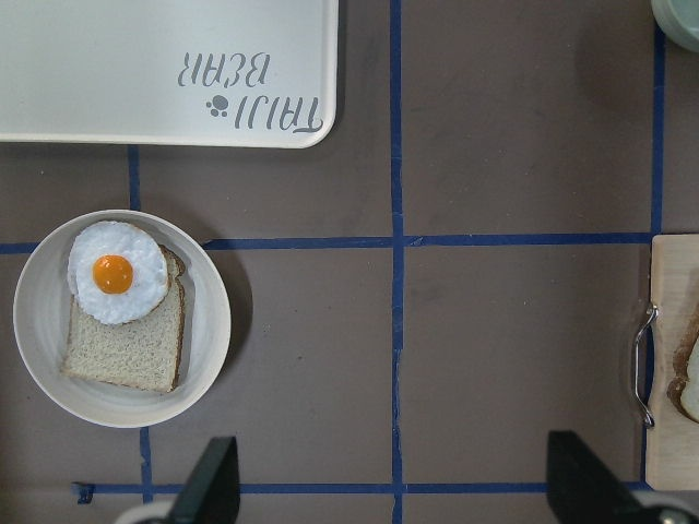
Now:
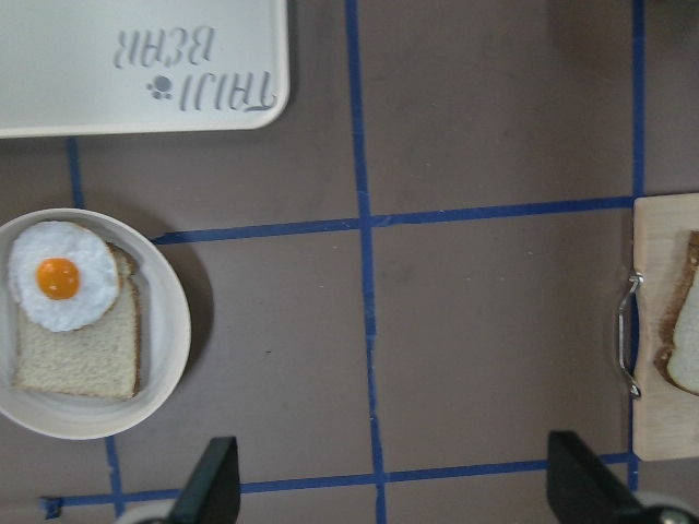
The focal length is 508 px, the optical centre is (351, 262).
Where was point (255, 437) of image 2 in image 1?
[281, 438]
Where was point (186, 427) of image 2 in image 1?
[217, 424]
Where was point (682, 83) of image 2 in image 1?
out of view
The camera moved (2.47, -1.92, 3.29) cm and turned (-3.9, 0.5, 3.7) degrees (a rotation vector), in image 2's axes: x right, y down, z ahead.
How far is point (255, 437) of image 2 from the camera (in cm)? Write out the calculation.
In image 1: (281, 438)
Lens distortion: small
With the camera's turn undone = (281, 438) rotated by (3.9, -0.5, -3.7) degrees = (288, 404)
Shift in x = 288 - 255 = 33 px
Pixels from centre = 288 - 351 = -63 px
Depth = (focal length * move right - pixels from centre * move ahead) / shift = (508 * 2.47 - (-63) * 3.29) / 33 = (1254.76 - (-207.27)) / 33 = 1462.03 / 33 = 44.3 cm
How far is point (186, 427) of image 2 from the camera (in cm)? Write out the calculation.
In image 1: (217, 424)
Lens distortion: small
With the camera's turn undone = (217, 424) rotated by (3.9, -0.5, -3.7) degrees = (224, 395)
Shift in x = 224 - 186 = 38 px
Pixels from centre = 224 - 351 = -127 px
Depth = (focal length * move right - pixels from centre * move ahead) / shift = (508 * 2.47 - (-127) * 3.29) / 38 = (1254.76 - (-417.83)) / 38 = 1672.59 / 38 = 44.0 cm
